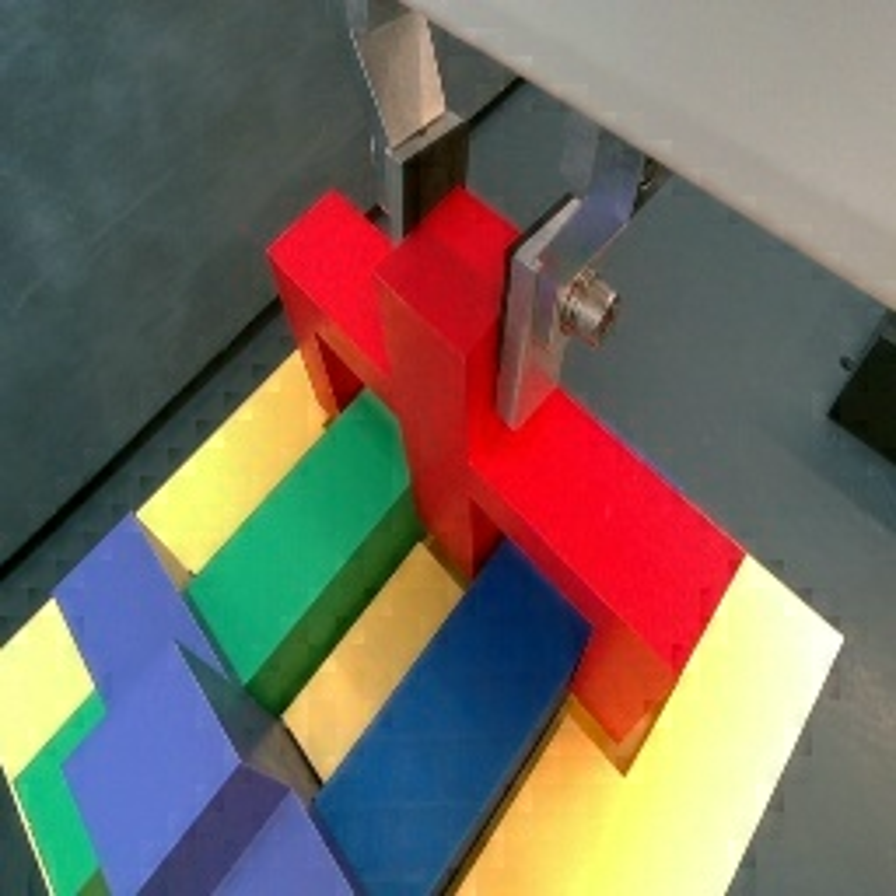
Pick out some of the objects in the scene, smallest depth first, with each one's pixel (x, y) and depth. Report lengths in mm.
blue block: [183, 771]; 117 mm
blue block: [432, 768]; 158 mm
green block: [64, 845]; 158 mm
blue block: [120, 607]; 169 mm
yellow block: [684, 817]; 170 mm
green block: [316, 551]; 189 mm
yellow block: [358, 677]; 197 mm
yellow block: [43, 673]; 208 mm
yellow block: [250, 453]; 241 mm

